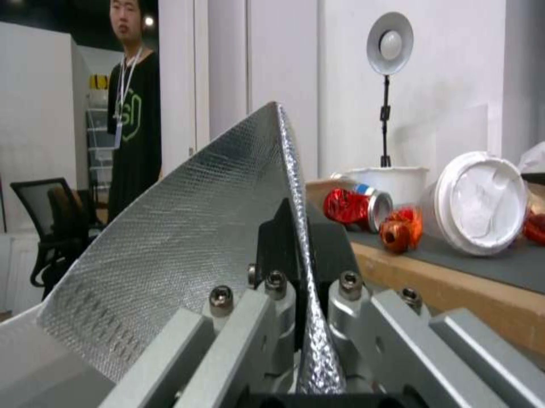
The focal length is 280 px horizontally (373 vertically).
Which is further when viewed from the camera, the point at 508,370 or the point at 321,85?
the point at 321,85

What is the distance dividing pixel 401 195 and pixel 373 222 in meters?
0.296

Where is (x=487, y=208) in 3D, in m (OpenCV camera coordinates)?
(0.219, 0.002, 0.280)

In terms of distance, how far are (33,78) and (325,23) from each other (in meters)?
3.062

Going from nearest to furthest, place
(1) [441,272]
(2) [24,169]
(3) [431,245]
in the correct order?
(1) [441,272], (3) [431,245], (2) [24,169]

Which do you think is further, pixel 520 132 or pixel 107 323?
pixel 520 132

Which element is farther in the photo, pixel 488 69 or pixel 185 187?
pixel 488 69

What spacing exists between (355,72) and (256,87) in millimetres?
471

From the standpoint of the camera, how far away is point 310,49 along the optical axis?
59.10 inches

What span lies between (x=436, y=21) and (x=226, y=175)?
1.044 metres

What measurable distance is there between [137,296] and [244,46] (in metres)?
1.313

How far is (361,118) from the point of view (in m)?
1.263

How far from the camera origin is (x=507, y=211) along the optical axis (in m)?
0.276

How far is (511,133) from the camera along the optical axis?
764 millimetres

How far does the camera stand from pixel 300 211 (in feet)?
0.397

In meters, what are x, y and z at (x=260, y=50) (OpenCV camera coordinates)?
(-0.064, -0.578, 1.365)

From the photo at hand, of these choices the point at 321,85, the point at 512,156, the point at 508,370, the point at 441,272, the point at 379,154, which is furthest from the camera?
the point at 321,85

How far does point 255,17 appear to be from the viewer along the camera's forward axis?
1.349m

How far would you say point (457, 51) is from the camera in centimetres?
85.9

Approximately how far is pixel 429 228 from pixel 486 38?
27.79 inches

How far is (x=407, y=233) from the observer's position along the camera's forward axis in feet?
1.019

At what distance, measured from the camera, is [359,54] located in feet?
4.141

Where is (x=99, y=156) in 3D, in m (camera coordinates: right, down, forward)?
(-2.211, -0.468, 3.468)
